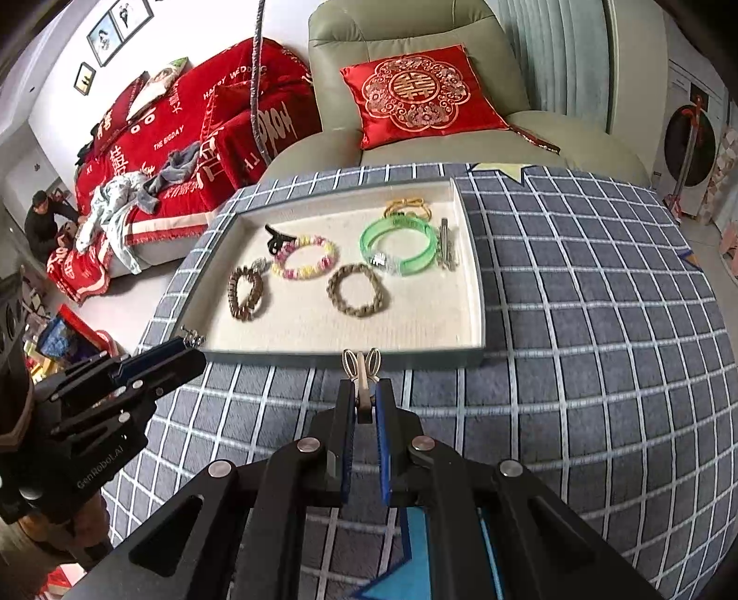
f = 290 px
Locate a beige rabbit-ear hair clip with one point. (363,372)
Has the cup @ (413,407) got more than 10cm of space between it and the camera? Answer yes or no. Not in the image.
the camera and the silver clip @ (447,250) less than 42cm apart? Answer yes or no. Yes.
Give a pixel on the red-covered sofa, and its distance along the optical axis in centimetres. (183,137), 119.6cm
